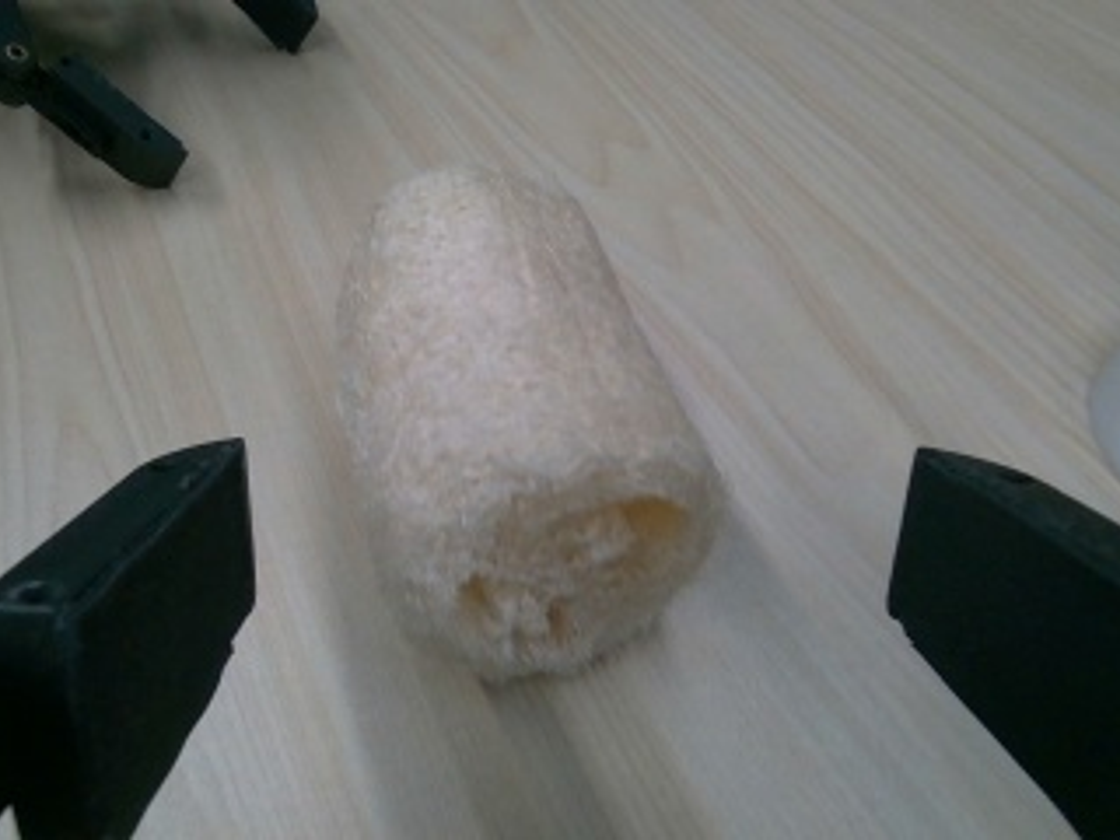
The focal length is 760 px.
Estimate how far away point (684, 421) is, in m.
0.129
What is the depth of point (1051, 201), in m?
0.226
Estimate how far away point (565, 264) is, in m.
0.146
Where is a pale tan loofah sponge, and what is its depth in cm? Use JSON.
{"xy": [537, 467], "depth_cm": 11.5}
